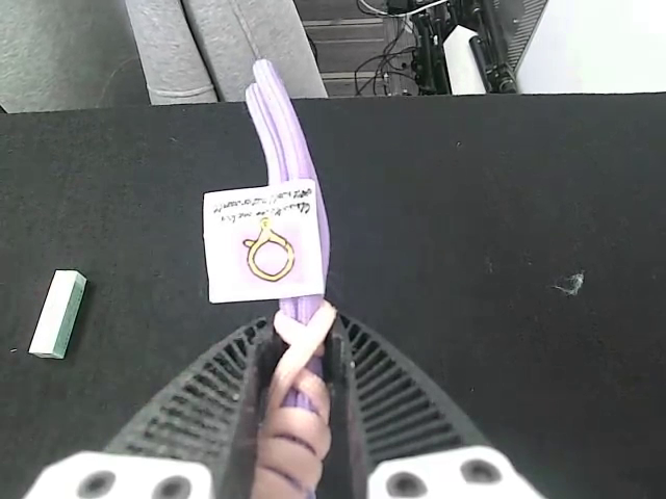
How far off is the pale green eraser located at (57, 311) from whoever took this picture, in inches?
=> approx. 13.1 in
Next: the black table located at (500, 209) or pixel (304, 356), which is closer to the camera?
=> pixel (304, 356)
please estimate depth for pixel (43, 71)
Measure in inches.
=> approx. 19.3 in
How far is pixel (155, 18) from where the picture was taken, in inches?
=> approx. 17.3 in
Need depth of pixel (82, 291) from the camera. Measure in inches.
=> approx. 13.9 in
